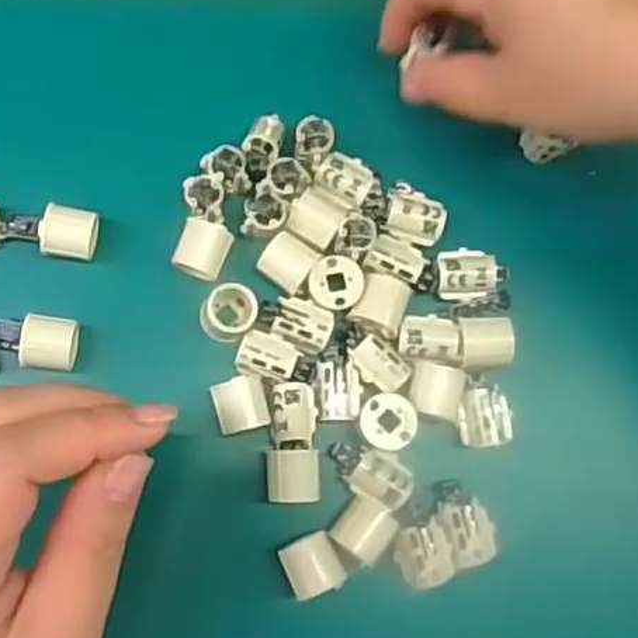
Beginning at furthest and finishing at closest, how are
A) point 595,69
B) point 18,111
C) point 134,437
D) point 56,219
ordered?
point 18,111 → point 56,219 → point 595,69 → point 134,437

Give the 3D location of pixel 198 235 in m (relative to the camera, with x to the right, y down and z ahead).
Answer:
(-0.046, -0.032, 0.310)

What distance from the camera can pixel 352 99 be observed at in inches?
14.35

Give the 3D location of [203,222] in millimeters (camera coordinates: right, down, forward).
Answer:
(-44, -36, 309)

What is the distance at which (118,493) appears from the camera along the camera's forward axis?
0.705 ft

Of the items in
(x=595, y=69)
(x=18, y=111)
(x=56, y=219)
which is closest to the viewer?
(x=595, y=69)

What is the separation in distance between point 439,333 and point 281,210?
7.4cm

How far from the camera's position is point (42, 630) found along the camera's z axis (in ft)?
0.675

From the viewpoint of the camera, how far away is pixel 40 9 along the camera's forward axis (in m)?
0.342

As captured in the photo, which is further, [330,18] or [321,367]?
[330,18]

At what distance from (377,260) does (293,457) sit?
0.081 metres

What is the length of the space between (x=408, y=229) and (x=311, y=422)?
0.274ft

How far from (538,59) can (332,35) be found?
11.7 cm

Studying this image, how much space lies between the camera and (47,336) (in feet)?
0.963

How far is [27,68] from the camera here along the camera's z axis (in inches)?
13.62

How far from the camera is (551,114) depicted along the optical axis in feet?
0.896

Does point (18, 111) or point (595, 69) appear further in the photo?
point (18, 111)

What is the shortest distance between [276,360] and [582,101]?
13.3 cm

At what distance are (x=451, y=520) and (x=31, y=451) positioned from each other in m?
0.164

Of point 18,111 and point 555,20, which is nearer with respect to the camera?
point 555,20

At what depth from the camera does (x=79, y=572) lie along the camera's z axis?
0.692 ft

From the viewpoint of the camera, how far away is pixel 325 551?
0.969 feet

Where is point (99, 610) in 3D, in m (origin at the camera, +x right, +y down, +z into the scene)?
(-0.059, 0.078, 0.218)
